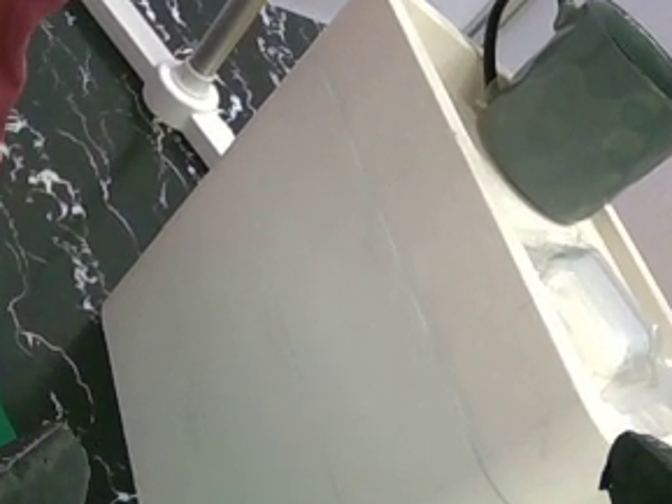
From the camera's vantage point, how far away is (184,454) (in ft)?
1.561

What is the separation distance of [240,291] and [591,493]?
0.700 ft

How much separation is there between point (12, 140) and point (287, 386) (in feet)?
1.044

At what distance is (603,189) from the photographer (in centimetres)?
47.4

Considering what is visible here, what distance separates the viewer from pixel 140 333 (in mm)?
533

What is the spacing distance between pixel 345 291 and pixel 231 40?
387mm

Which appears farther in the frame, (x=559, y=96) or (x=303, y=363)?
(x=559, y=96)

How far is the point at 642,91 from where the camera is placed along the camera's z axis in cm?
43.2

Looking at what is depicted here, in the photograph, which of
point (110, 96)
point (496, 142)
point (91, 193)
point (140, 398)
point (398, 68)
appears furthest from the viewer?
point (110, 96)

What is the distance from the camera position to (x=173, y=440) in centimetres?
48.6

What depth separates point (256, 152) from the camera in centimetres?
47.7

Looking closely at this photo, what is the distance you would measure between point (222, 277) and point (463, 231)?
16.4cm

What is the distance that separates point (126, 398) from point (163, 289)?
0.069m

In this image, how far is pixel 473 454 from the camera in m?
0.335

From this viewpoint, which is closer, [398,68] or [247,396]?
[398,68]

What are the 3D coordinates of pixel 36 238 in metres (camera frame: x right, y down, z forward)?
(-0.191, -0.008, 0.586)

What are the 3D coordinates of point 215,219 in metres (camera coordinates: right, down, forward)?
(-0.065, -0.017, 0.497)

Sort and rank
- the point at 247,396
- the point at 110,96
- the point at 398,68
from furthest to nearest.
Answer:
the point at 110,96
the point at 247,396
the point at 398,68

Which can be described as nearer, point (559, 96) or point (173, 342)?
point (559, 96)

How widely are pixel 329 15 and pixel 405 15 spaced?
26.90 inches

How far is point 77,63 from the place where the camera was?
2.400 ft

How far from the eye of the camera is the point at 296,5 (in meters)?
1.050

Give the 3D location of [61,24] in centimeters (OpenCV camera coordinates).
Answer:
(-22.0, -18.2, 75.3)
